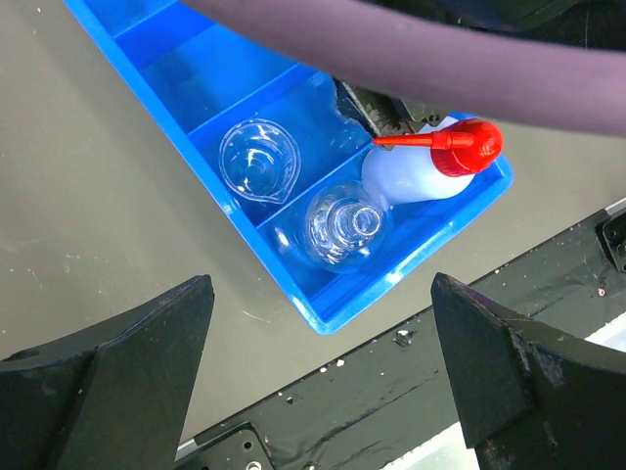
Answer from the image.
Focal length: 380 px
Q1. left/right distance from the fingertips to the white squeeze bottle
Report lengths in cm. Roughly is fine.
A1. right 7 cm

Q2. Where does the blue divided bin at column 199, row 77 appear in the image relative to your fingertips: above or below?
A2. above

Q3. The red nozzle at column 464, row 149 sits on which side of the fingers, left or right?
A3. right

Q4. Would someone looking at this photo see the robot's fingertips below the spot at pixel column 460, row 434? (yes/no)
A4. no

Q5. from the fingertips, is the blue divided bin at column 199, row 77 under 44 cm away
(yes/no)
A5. yes

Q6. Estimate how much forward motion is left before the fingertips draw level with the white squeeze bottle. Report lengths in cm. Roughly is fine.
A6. 10 cm

